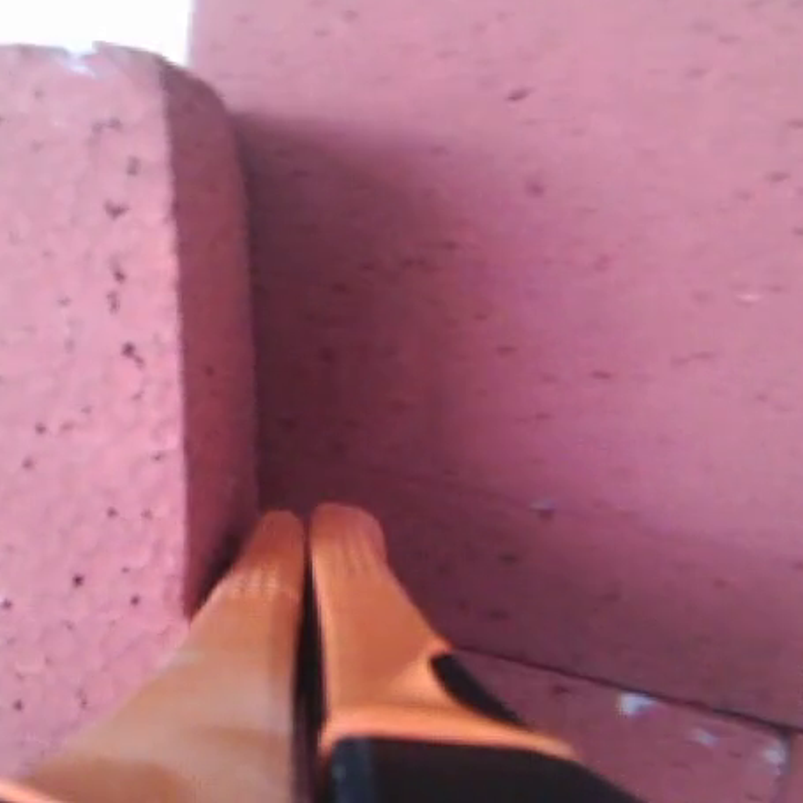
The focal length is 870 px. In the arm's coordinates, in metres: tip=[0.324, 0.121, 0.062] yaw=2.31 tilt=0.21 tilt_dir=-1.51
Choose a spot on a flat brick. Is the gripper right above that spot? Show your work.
Flat brick: pixel (565, 309)
Where the gripper would land: (336, 494)
Error right in the image ≈ 0.035 m
Error up in the image ≈ 0.033 m
Image right, in the arm's axes = (cos(yaw), sin(yaw)) = (cos(2.31), sin(2.31)) = (-0.674, 0.739)
Image up, in the arm's axes = (-sin(yaw), cos(yaw)) = (-0.739, -0.674)
Move = error right × image right + error up × image up = 0.035 × (-0.674, 0.739) + 0.033 × (-0.739, -0.674) = (-0.048, 0.004) m
Goal = tip + move = (0.324, 0.121) + (-0.048, 0.004) = (0.276, 0.125) m
Length of the move = √((-0.048)² + 0.004²) = 0.048 m
Lined up (within 0.02 m)? 0.048 ≥ 0.02, so no
